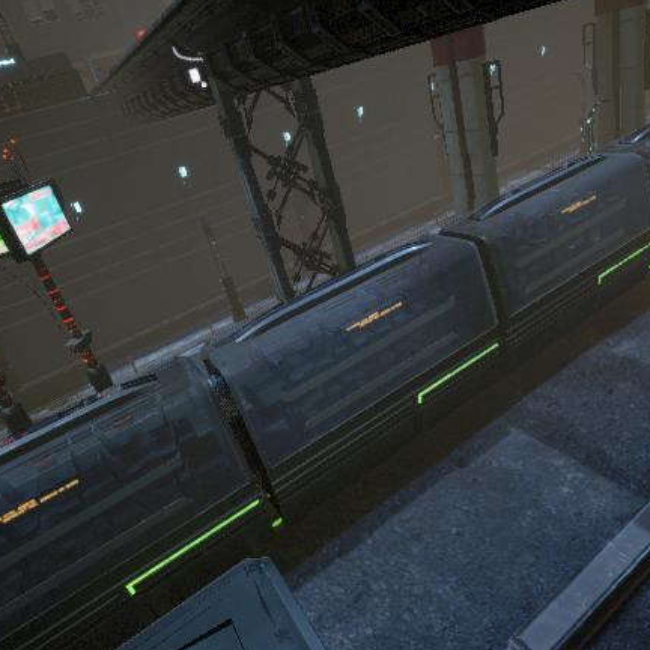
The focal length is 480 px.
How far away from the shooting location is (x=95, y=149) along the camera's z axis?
22.9m

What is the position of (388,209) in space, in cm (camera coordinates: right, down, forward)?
(444, -816, 3339)

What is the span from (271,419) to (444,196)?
25.7 m

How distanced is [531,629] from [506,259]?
10.4 m

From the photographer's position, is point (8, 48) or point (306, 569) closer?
point (306, 569)

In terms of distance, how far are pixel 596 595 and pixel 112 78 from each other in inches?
906

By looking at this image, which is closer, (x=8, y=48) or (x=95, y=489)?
(x=95, y=489)

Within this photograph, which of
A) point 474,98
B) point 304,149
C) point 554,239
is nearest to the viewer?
point 554,239

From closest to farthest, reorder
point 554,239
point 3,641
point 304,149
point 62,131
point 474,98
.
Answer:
1. point 3,641
2. point 554,239
3. point 474,98
4. point 62,131
5. point 304,149

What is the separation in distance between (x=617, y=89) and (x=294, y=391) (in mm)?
23163

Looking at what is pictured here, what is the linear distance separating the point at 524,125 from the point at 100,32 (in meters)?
31.8

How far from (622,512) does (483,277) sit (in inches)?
263

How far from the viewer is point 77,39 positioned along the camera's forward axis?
30259 millimetres

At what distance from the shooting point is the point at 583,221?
16.7 m

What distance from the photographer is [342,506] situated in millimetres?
14252

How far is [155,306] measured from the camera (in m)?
27.0

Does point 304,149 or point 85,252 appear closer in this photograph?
point 85,252

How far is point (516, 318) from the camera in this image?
49.1 feet

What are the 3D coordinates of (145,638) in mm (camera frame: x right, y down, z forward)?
(-4446, 7676, 12252)

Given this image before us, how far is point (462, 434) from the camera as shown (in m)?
15.5

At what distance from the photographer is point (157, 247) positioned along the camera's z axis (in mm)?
26048

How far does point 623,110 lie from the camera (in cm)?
2361

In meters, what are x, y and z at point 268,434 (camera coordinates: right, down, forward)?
(-1.63, 3.07, 13.96)
